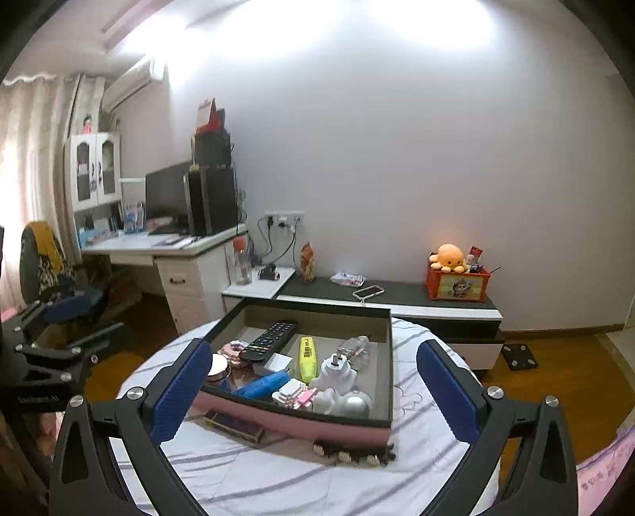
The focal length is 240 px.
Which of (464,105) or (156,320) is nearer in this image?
(464,105)

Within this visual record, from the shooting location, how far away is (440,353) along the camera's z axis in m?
0.088

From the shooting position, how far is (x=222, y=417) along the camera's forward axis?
0.248m

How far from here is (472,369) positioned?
40.15 inches

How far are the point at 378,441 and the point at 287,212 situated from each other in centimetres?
130.7

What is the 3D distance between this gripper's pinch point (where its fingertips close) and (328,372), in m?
0.178

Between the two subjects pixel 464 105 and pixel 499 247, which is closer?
pixel 464 105

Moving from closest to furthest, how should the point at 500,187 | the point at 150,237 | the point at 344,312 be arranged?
1. the point at 344,312
2. the point at 500,187
3. the point at 150,237

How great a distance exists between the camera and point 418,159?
109.9 centimetres

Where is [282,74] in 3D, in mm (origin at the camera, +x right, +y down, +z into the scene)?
(-173, -1153, 1076)

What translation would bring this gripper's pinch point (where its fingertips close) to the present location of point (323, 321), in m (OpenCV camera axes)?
(0.019, 0.052, 0.302)

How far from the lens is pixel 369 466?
19.5cm

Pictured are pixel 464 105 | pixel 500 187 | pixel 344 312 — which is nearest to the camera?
pixel 344 312

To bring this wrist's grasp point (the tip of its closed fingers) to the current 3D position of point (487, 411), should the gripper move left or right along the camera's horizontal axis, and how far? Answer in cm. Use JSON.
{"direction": "right", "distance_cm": 5.7}

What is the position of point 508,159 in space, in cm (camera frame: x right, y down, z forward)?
(109.5, -62.8, 93.1)

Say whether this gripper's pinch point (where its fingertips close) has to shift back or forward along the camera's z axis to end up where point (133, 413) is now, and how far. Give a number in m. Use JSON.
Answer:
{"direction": "back", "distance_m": 0.078}

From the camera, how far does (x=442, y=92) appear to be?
910 mm

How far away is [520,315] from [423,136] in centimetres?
131.0

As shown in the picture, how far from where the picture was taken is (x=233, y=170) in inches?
51.24

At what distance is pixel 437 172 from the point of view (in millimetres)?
1094

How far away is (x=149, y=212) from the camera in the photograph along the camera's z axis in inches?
57.45

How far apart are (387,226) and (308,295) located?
0.559m

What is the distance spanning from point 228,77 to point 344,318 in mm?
1631

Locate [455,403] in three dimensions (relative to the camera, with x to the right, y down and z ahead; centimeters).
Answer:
(5.1, 4.7, 6.8)

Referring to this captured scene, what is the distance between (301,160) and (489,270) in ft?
4.189

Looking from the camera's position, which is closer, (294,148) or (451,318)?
(451,318)

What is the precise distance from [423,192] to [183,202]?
1.409 metres
